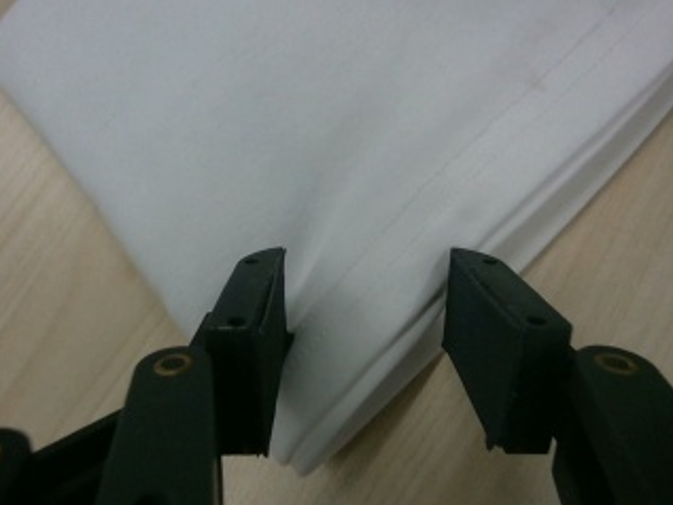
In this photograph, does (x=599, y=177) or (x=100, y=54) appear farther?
(x=100, y=54)

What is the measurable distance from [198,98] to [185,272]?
0.050 m

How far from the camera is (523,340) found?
0.066m

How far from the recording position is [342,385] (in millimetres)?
91

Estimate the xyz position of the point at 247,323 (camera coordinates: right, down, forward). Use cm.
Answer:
(-1.4, 1.1, 7.2)

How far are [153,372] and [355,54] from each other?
0.092 meters

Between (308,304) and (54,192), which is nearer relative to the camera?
(308,304)

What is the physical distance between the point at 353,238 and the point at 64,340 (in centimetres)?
10.1

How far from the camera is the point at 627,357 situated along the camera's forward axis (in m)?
0.066

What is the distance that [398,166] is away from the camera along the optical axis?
0.103 m

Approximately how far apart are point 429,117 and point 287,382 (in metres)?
0.066

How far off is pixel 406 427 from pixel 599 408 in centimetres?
6.3

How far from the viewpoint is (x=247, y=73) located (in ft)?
0.418

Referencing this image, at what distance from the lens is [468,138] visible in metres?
0.101

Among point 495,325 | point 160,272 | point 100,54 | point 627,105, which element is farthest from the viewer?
point 100,54

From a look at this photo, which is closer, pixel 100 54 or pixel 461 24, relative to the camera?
pixel 461 24

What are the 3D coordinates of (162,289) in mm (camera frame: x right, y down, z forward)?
(-47, 10, 125)

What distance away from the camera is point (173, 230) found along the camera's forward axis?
0.407 feet

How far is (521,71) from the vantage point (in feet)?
0.337

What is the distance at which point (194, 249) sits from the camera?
11.9 cm

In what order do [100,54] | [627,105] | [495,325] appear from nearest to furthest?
[495,325], [627,105], [100,54]

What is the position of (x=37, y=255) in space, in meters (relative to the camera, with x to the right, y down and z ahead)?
(-0.100, 0.001, 0.152)

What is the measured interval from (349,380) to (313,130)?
0.062m
